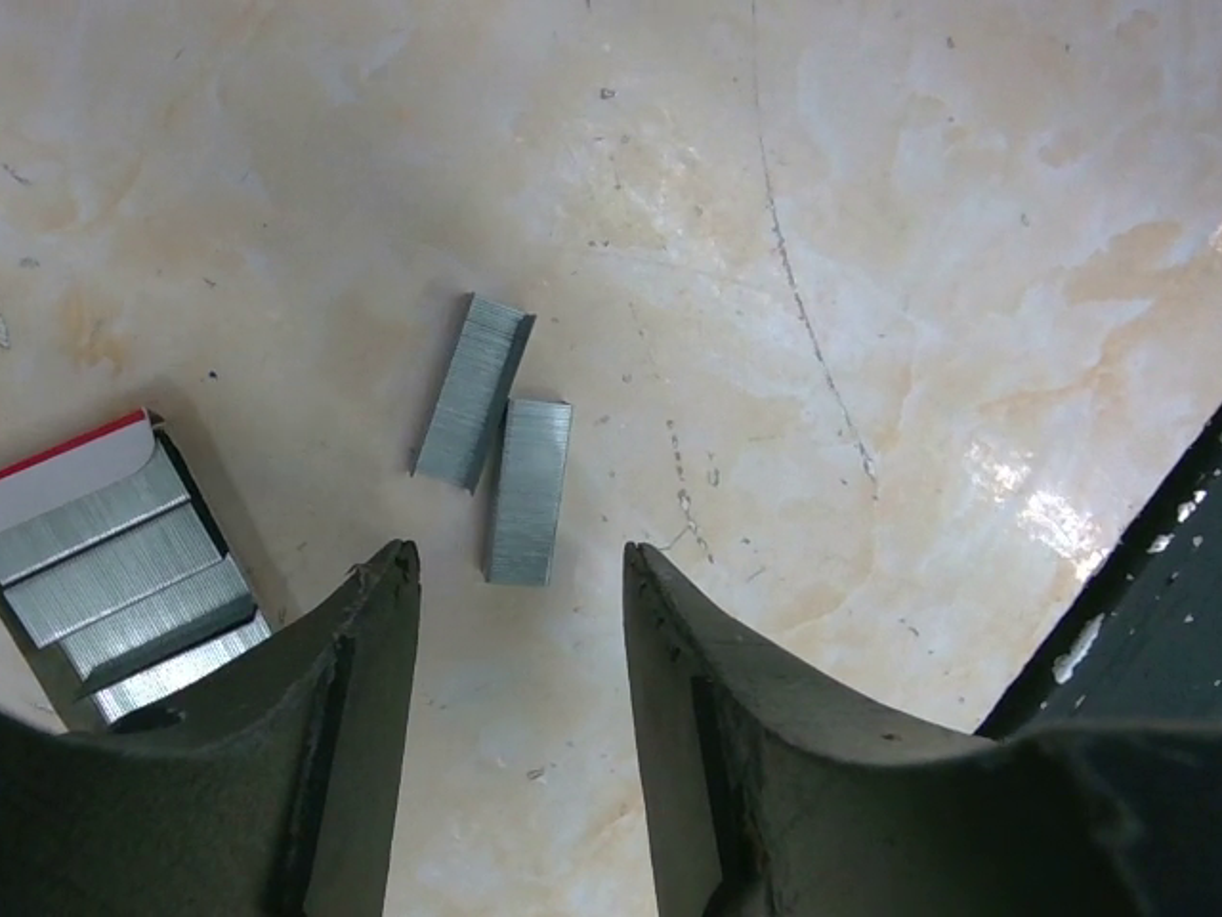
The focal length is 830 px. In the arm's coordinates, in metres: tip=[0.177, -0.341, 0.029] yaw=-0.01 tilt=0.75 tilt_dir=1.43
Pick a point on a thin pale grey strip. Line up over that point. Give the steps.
Thin pale grey strip: at (159, 553)
Where the gripper would land: (511, 548)
Error right in the image ≈ -0.064 m
Error up in the image ≈ 0.002 m
Image right, in the arm's axes = (cos(yaw), sin(yaw)) = (cos(-0.01), sin(-0.01)) = (1.000, -0.010)
Image up, in the arm's axes = (-sin(yaw), cos(yaw)) = (0.010, 1.000)
Move = error right · image right + error up · image up = -0.064 · (1.000, -0.010) + 0.002 · (0.010, 1.000) = (-0.064, 0.003) m
New position = tip + move = (0.177, -0.341) + (-0.064, 0.003) = (0.113, -0.338) m
Length of the move = √((-0.064)² + 0.003²) = 0.064 m
Already lined up (within 0.02 m)? 0.064 ≥ 0.02, so no
